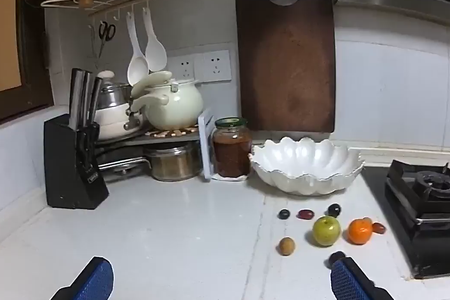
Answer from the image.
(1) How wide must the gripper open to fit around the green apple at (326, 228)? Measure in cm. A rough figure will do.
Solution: Around 5 cm.
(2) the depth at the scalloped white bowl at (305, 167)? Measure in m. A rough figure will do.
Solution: Around 0.70 m.
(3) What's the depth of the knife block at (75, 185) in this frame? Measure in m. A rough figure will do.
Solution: Around 0.57 m.
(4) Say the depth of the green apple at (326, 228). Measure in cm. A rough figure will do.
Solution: Around 39 cm.
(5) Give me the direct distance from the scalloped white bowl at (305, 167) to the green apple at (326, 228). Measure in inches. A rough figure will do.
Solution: Around 13 in.
